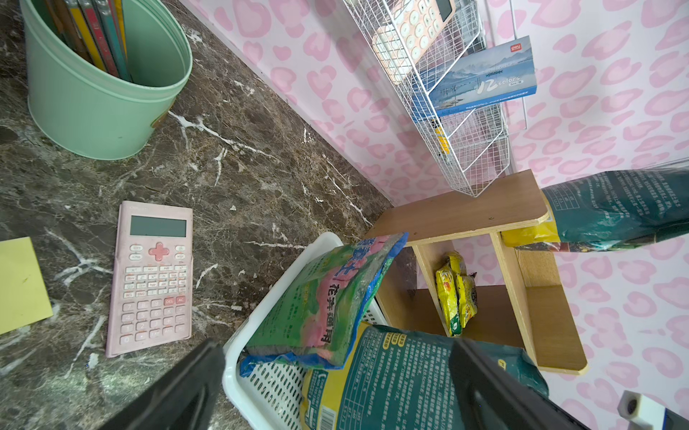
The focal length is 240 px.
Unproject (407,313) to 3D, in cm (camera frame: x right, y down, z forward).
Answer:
(21.7, 28.7, 74.2)

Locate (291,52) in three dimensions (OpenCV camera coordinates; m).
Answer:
(-0.092, -0.313, 0.497)

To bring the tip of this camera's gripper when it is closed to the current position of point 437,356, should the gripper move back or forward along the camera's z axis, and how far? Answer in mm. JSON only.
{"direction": "forward", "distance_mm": 183}

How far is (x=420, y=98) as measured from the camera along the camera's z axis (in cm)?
41.6

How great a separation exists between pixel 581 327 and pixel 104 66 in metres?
1.083

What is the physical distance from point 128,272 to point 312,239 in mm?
317

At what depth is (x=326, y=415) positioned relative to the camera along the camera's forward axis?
31.9cm

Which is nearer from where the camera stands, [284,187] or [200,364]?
[200,364]

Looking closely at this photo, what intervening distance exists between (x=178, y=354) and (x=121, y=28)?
1.088 ft

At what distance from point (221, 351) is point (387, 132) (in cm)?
65.2

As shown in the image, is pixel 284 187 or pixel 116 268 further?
pixel 284 187

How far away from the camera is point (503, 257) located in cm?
43.3

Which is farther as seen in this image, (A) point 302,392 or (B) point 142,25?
(A) point 302,392

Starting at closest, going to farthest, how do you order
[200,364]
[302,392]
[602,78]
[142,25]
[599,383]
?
[200,364]
[142,25]
[302,392]
[602,78]
[599,383]

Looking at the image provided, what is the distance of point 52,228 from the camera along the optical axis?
0.250 metres

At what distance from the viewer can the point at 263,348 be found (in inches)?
10.74

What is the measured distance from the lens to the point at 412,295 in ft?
2.641

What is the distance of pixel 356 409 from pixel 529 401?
0.943ft

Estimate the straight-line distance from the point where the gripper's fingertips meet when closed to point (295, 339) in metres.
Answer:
0.171

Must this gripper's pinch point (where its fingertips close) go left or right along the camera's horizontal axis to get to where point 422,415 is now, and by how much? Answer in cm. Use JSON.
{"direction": "right", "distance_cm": 8.9}

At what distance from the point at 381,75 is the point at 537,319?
0.667 metres

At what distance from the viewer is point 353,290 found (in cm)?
22.5

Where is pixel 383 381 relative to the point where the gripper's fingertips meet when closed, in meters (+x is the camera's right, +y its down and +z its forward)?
(0.056, 0.138, 0.195)

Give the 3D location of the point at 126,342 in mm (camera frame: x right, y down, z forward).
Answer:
(-228, 130, 262)

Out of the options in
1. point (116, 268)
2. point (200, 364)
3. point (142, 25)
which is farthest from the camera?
point (116, 268)

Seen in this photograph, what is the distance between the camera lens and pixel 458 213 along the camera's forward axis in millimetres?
551

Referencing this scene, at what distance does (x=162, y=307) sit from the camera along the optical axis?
0.962 ft
